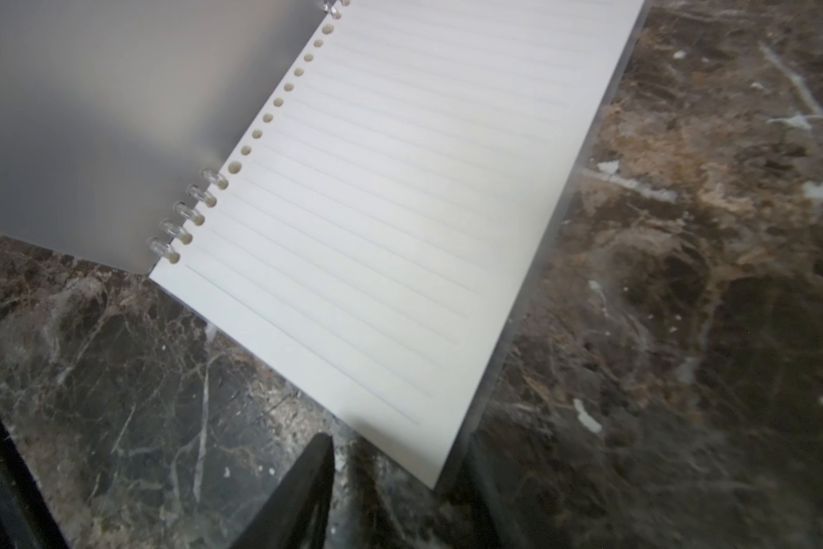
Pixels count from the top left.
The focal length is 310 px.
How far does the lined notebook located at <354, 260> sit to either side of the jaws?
Something like 1.9 cm to the left.
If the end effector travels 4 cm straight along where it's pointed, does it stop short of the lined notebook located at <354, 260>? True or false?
True.
